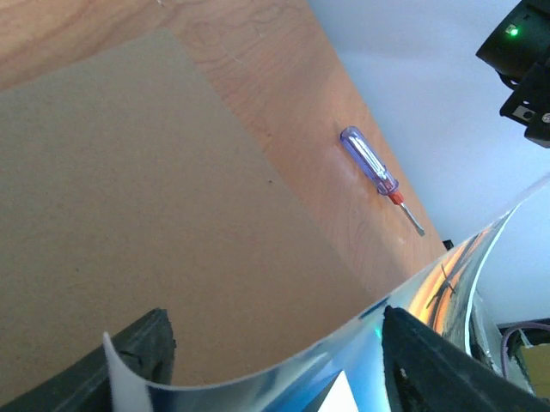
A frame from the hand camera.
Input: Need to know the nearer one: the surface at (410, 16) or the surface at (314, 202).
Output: the surface at (314, 202)
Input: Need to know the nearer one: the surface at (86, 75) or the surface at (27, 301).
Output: the surface at (27, 301)
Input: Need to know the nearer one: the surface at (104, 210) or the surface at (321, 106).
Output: the surface at (104, 210)
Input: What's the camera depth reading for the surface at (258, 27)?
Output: approximately 0.285 m
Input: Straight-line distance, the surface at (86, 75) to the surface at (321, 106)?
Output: approximately 0.249 m
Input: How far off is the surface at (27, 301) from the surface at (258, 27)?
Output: approximately 0.270 m
